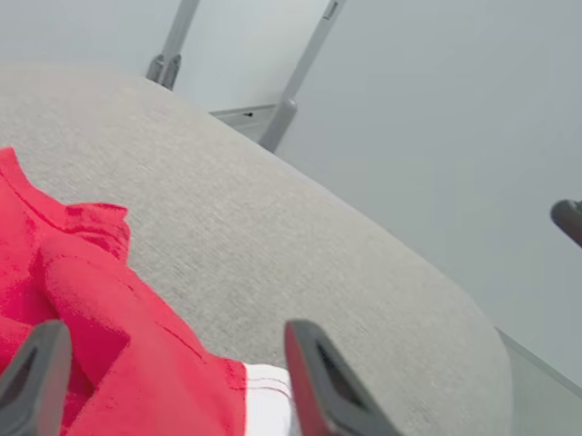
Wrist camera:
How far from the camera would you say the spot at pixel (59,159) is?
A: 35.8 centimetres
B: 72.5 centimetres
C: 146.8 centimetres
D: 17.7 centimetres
A: 35.8 centimetres

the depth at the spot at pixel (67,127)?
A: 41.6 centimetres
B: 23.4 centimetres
A: 41.6 centimetres

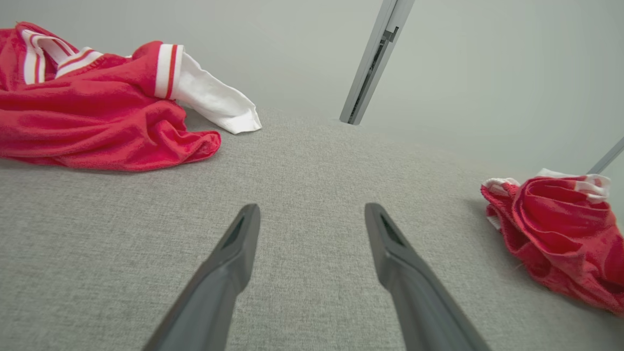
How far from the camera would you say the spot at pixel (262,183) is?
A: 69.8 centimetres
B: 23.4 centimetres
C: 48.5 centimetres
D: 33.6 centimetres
B: 23.4 centimetres

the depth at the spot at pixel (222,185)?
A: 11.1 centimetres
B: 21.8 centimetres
B: 21.8 centimetres

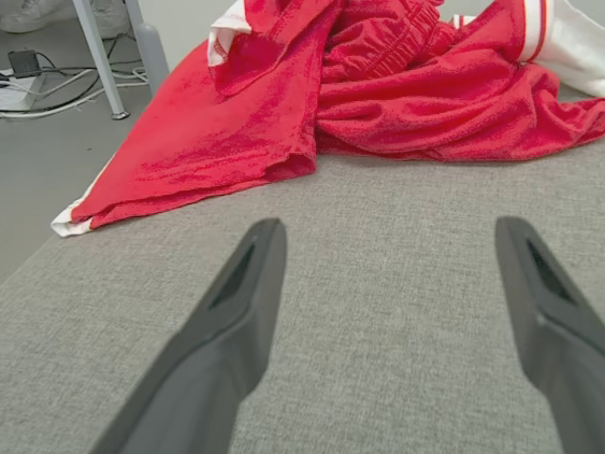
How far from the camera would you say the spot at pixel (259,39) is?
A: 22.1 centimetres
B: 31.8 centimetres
B: 31.8 centimetres

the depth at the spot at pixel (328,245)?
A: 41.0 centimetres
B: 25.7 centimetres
B: 25.7 centimetres

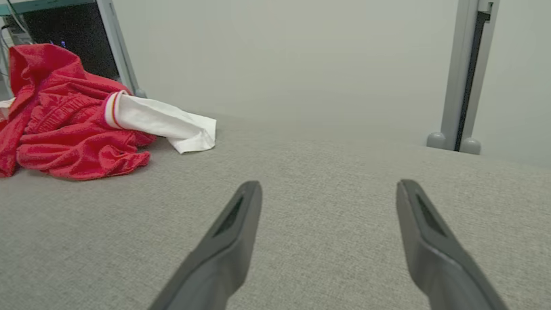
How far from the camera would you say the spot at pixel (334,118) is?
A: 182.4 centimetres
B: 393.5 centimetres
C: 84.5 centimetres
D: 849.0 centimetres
C: 84.5 centimetres

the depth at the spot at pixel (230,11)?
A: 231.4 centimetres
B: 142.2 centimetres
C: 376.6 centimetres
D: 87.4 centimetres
D: 87.4 centimetres

